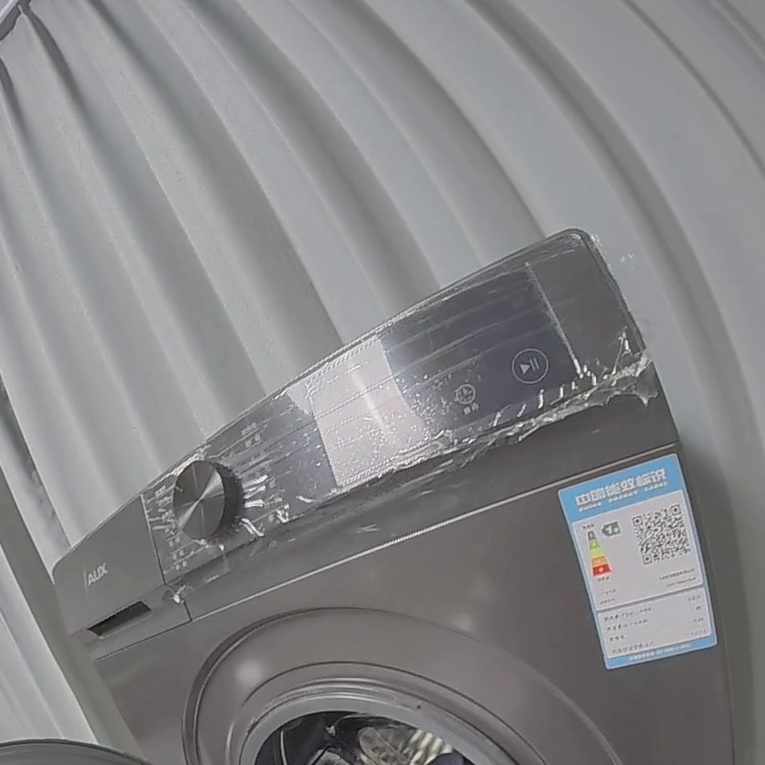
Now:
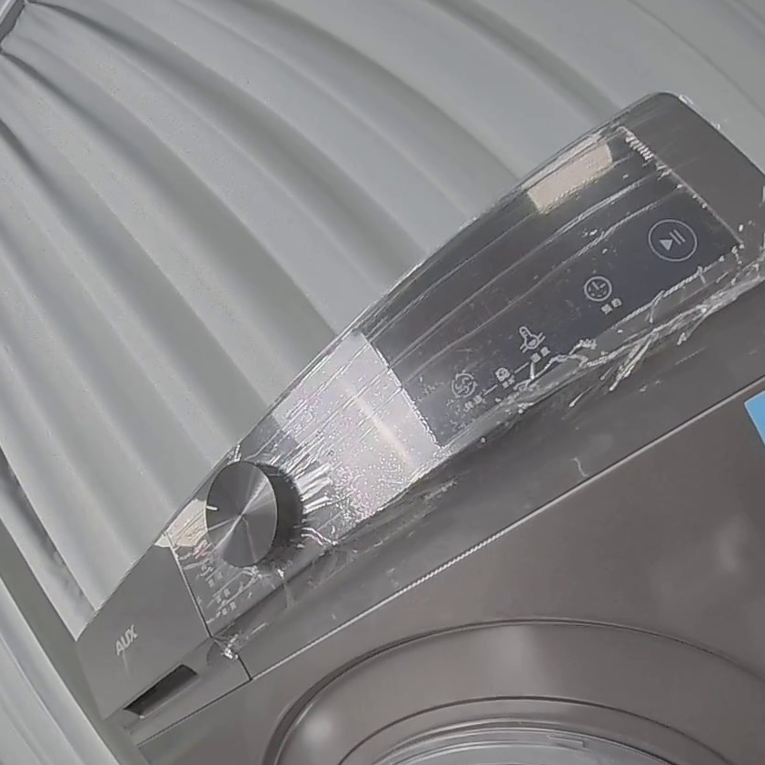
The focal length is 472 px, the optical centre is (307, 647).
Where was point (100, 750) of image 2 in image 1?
[48, 660]
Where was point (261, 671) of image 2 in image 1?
[199, 616]
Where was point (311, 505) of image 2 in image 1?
[249, 503]
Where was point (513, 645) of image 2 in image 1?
[381, 628]
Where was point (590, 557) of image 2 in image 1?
[434, 577]
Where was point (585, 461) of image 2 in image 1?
[439, 511]
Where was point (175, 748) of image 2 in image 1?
[127, 669]
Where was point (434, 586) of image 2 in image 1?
[327, 576]
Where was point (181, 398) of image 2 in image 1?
[176, 348]
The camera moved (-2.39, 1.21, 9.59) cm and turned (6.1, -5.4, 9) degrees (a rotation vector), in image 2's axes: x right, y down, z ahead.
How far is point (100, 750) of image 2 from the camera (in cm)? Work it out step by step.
Same point in image 1: (48, 660)
Lens distortion: too large to triangulate
Estimated depth ≈ 131.6 cm
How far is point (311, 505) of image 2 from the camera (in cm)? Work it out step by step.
Same point in image 1: (249, 503)
Lens distortion: small
With the camera's turn undone = (249, 503) rotated by (-6.1, 5.4, -9) degrees = (277, 564)
Parallax in y = 564 − 505 = 59 px
Pixels from centre = 564 − 647 = -83 px
Depth = (focal length × move down − pixels from centre × move ahead) / parallax = (472 × 1.21 − (-83) × 9.59) / 59 = (571.12 − (-795.97)) / 59 = 1367.09 / 59 = 23.2 cm
